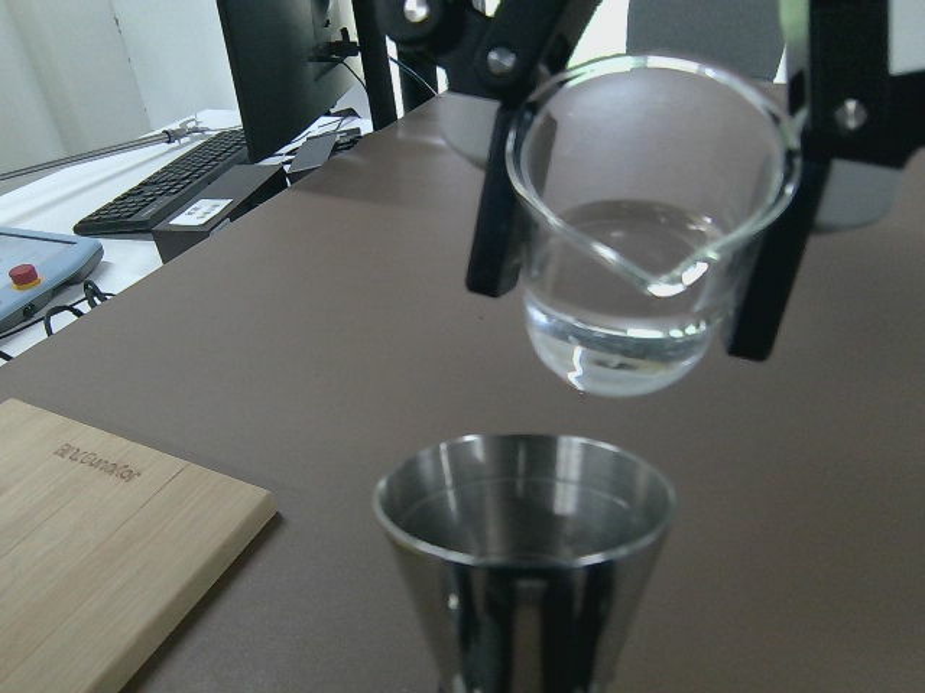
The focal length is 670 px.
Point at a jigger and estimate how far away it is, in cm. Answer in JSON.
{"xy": [528, 537], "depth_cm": 13.0}
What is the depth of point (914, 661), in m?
0.296
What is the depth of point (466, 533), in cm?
12.6
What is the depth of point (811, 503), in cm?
37.2
